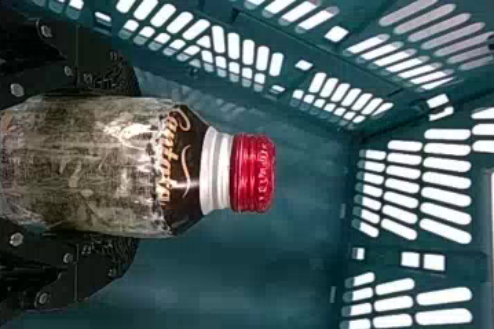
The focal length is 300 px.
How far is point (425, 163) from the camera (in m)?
0.268
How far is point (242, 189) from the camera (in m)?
0.146
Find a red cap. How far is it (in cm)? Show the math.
Location: (253, 161)
Endpoints: (250, 210), (255, 135)
Size in the image = sqrt((255 - 250)^2 + (210 - 135)^2) = 75 px
True size ≈ 3.9 cm
Depth = focal length * true size / size in the image = 300 * 3.9 / 75 = 15.6 cm
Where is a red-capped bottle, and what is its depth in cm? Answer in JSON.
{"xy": [120, 168], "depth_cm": 13.8}
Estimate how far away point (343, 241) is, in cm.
33.7
